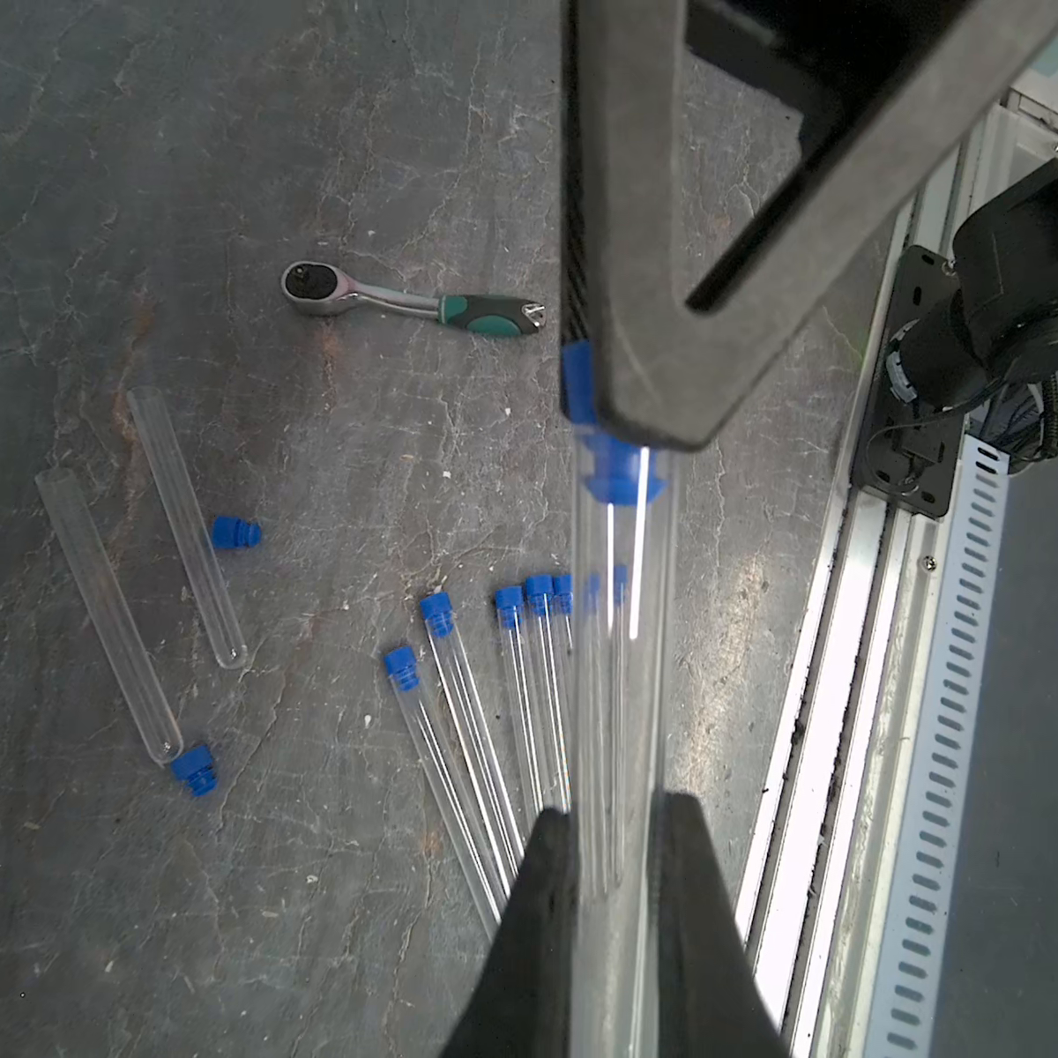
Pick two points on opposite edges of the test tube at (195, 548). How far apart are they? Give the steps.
True span ≈ 15.2 cm
Opposite edges: (141, 387), (236, 667)
Apparent span = √((236 - 141)² + (667 - 387)²) = 296 px
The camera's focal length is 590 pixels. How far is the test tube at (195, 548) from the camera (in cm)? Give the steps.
Distance = focal length · true span / apparent span = 590 · 15.2 / 296 = 30.3 cm
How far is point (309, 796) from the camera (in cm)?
29.6
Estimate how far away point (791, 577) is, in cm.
37.7
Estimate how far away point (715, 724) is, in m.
0.34
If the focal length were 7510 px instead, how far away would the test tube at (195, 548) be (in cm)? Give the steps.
Distance = focal length · true span / apparent span = 7510 · 15.2 / 296 = 385.6 cm
